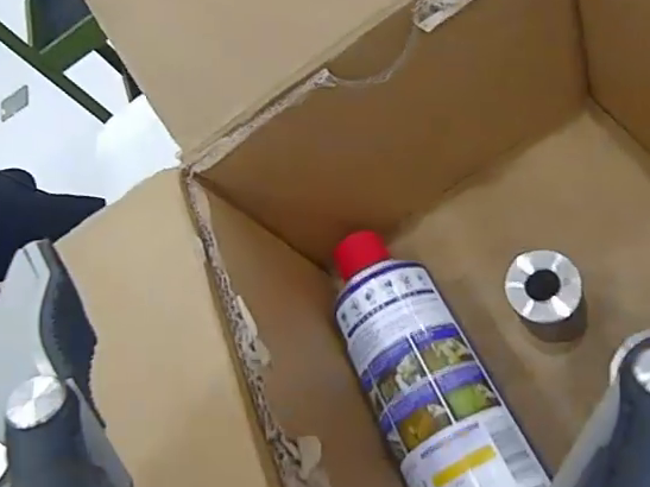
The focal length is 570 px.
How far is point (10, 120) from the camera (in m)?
1.90
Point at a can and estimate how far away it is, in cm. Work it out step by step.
Pixel: (428, 400)
Edge pixels: (376, 415), (483, 365)
Size in pixels = √((483 - 376)² + (415 - 365)²) = 118 px
True size ≈ 5.9 cm
Distance from the camera = focal length × true size / size in pixels = 570 × 5.9 / 118 = 28.5 cm
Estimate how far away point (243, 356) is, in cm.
22.2
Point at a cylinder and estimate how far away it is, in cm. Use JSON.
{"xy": [542, 296], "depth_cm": 30.3}
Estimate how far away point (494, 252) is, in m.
0.36
